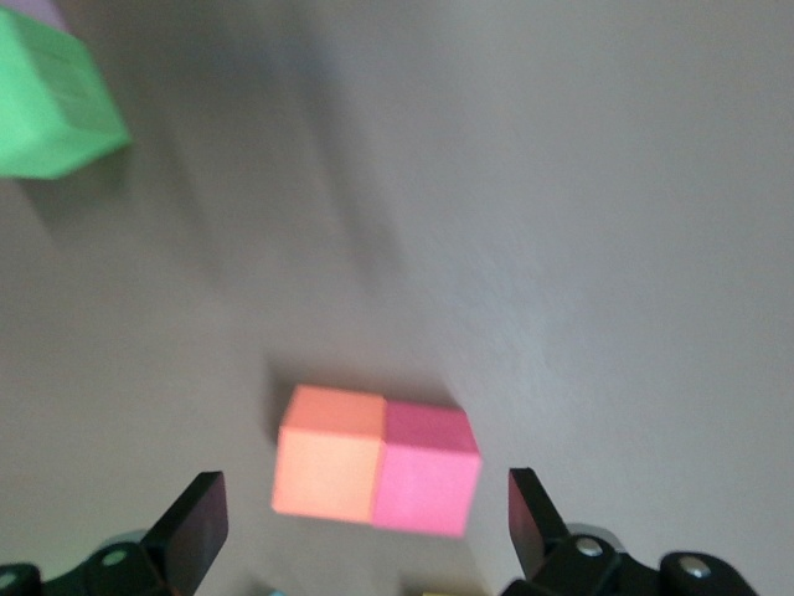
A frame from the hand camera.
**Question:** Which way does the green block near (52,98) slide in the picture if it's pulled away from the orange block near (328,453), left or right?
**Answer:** left

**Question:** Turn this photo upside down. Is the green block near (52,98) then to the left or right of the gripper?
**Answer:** right

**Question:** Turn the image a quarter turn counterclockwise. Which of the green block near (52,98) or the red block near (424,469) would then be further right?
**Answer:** the red block

